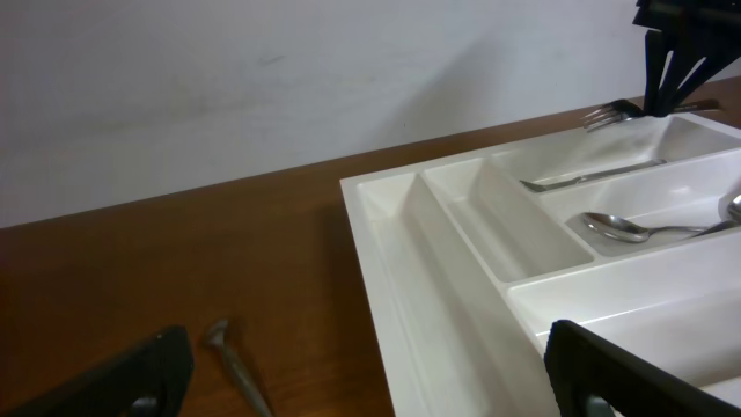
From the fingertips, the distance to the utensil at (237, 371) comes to 24 cm.
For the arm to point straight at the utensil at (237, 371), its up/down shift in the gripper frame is 17 cm down.
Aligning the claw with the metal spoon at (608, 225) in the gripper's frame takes 23 cm to the right and 10 cm down.
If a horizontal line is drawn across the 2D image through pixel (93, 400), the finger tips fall above it.
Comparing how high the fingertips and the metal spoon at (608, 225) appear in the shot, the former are lower.
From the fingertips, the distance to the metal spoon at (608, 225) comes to 35 cm.
